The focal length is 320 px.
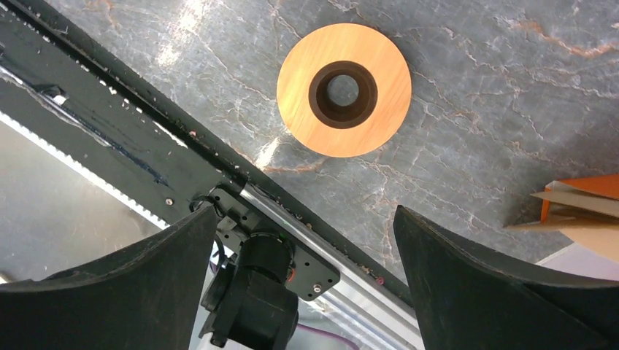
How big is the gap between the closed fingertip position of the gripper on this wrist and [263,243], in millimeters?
230

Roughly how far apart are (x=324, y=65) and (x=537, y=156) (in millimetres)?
235

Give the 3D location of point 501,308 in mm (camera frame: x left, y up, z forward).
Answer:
(-42, -29, 68)

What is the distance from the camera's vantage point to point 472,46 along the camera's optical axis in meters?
0.28

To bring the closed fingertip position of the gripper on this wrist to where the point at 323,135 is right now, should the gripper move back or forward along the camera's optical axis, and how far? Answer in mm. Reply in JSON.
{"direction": "forward", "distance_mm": 152}

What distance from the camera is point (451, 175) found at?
0.34 m

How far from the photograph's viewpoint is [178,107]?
339 millimetres

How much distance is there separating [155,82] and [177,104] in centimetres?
3.0

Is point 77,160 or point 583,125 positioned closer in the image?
point 583,125

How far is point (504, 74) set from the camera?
28.3cm

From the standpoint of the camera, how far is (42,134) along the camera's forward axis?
1.186ft

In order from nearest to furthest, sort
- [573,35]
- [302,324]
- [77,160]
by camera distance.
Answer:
[573,35] → [77,160] → [302,324]

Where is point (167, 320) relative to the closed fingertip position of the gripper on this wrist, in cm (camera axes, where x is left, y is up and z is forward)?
(4.2, -2.8, -5.1)

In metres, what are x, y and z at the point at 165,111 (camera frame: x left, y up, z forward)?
(0.157, 0.070, 0.343)

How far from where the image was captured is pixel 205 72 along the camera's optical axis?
0.31 m

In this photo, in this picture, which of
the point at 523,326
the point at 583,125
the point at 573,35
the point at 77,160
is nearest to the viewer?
the point at 523,326

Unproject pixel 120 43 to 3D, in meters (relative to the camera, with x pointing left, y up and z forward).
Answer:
(0.185, 0.131, 0.307)

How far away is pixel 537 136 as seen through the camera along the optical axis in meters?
0.31

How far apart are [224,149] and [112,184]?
0.15 meters

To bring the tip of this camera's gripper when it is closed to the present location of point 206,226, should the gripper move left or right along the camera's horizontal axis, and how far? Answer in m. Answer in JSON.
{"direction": "left", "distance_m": 0.042}

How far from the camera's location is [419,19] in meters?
0.27

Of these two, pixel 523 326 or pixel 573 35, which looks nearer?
pixel 523 326

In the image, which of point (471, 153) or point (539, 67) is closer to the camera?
point (539, 67)

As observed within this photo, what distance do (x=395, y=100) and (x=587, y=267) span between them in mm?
324

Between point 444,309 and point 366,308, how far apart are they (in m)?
0.38

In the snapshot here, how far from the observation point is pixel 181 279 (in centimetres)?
10.8

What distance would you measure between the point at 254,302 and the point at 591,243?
1.021 feet
